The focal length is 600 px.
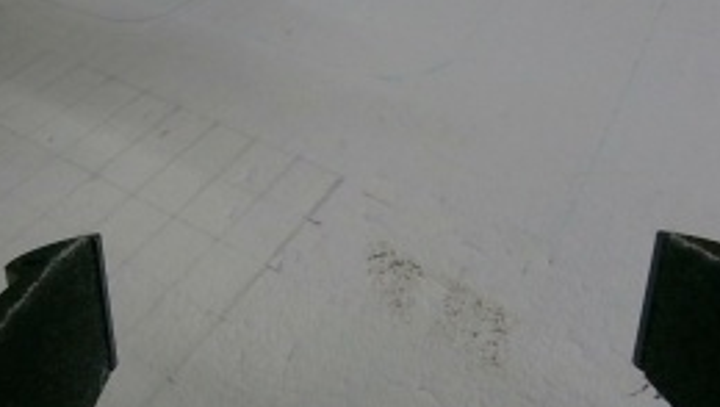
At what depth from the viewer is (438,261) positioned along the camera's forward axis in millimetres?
195

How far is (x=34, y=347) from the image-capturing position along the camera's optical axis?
0.235ft

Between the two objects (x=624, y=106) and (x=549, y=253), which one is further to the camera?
(x=624, y=106)

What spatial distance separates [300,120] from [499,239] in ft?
0.299

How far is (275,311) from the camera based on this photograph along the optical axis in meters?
0.177

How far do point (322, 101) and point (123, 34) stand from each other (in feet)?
0.352

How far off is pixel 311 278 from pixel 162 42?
15.3 centimetres

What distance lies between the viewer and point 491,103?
0.833 ft

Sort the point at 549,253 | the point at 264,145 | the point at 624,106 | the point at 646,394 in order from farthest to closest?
the point at 624,106, the point at 264,145, the point at 549,253, the point at 646,394

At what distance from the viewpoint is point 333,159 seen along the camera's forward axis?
225mm

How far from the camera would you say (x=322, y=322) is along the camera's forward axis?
0.176m

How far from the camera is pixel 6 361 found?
0.214 feet

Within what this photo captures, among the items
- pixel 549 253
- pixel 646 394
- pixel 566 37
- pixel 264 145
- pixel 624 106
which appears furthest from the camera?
pixel 566 37

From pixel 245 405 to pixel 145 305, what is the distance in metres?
0.046

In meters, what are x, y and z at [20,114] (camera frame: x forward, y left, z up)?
(0.235, 0.138, 0.036)

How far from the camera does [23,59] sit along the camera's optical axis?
262mm

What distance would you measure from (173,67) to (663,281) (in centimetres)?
22.2

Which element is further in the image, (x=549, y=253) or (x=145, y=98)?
(x=145, y=98)

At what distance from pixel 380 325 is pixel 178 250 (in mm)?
70

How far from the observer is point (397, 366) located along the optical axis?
0.549 feet

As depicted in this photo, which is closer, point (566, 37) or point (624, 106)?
point (624, 106)

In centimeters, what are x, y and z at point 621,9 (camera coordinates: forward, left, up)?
(31.2, -12.8, 9.5)

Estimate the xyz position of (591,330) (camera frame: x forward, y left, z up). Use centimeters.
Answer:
(18.0, -6.7, -3.8)
